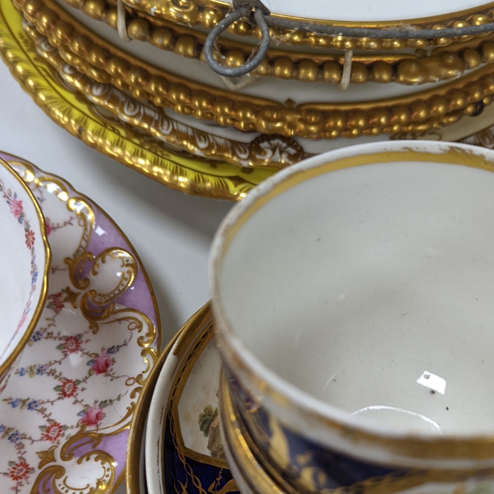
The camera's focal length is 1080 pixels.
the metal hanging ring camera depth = 301 millimetres
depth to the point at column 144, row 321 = 376 millimetres
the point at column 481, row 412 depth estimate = 331 millimetres
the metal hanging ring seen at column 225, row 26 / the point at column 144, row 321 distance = 114 millimetres
